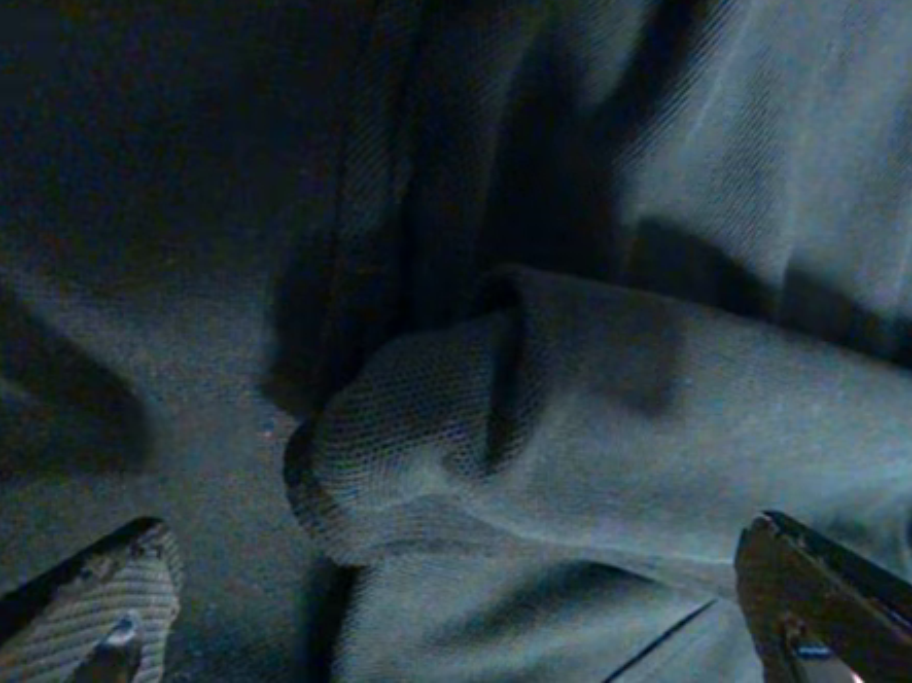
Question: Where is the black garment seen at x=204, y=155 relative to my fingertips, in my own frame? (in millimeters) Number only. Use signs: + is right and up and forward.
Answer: [-36, 50, 26]

